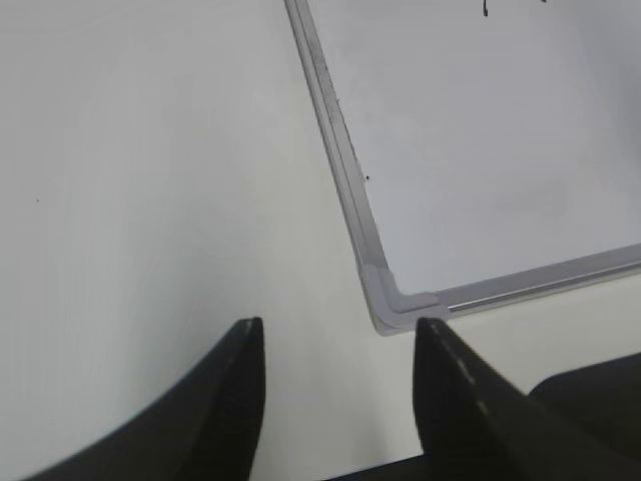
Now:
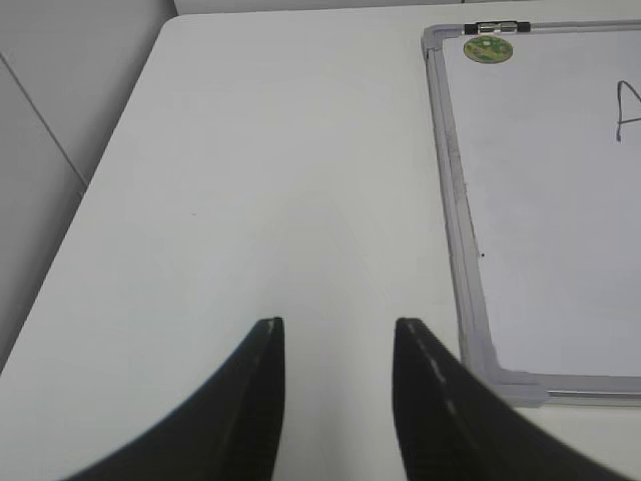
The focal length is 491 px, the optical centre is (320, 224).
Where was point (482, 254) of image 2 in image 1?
[366, 176]
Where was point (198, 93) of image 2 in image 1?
[6, 41]
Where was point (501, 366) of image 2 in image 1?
[402, 292]
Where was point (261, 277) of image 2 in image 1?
[136, 256]
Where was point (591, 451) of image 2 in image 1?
[495, 353]
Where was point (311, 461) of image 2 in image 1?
hidden
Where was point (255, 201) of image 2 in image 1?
[109, 168]
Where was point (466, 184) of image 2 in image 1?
[338, 100]
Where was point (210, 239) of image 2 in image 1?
[66, 226]
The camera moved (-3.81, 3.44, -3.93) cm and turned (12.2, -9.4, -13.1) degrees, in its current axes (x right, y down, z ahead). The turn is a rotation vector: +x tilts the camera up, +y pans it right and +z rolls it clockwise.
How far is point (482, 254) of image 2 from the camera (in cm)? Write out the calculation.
Same point in image 1: (366, 176)
Lens distortion: small
Corrected for the turn = (366, 176) rotated by (-12.2, 9.4, 13.1) degrees = (447, 302)
Disparity in y = 302 - 254 = 48 px
Pixels from centre = 302 - 224 = 78 px
Depth = (focal length · move down - pixels from centre · move ahead) / disparity = (491 · 3.44 - 78 · (-3.93)) / 48 = (1689.04 - (-306.54)) / 48 = 1995.58 / 48 = 41.6 cm
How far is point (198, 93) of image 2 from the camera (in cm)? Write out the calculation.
Same point in image 1: (6, 41)
Lens distortion: small
Corrected for the turn = (6, 41) rotated by (-12.2, 9.4, 13.1) degrees = (155, 113)
Disparity in x = 155 - 198 = -43 px
Pixels from centre = 155 - 320 = -165 px
Depth = (focal length · move right - pixels from centre · move ahead) / disparity = (491 · (-3.81) - (-165) · (-3.93)) / (-43) = (-1870.71 - 648.45) / (-43) = -2519.16 / (-43) = 58.6 cm
